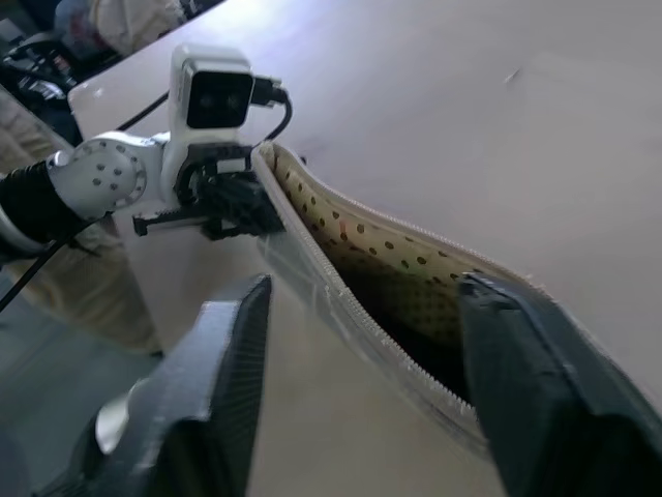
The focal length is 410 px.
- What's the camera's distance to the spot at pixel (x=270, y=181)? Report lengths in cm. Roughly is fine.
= 20
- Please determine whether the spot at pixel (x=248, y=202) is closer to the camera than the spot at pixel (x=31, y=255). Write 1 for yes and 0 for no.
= 1
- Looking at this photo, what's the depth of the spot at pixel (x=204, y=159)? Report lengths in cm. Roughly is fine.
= 27
